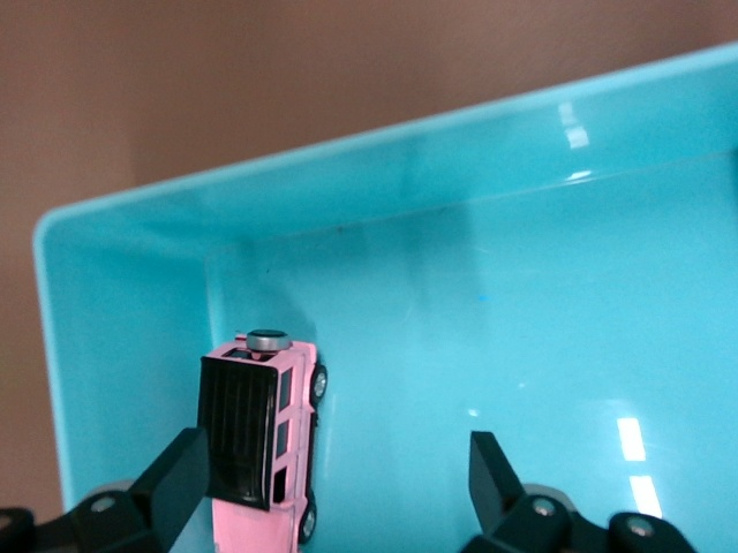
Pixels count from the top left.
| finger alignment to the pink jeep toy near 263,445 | 3.7 centimetres left and 1.9 centimetres down |
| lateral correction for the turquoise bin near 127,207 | left |
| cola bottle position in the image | no cola bottle in this image |
